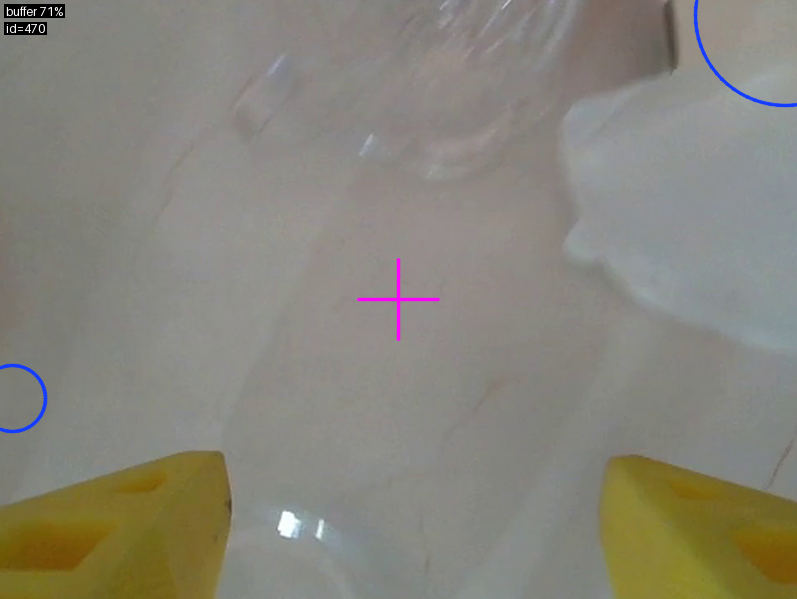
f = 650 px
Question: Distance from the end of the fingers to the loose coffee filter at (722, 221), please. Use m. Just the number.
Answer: 0.191

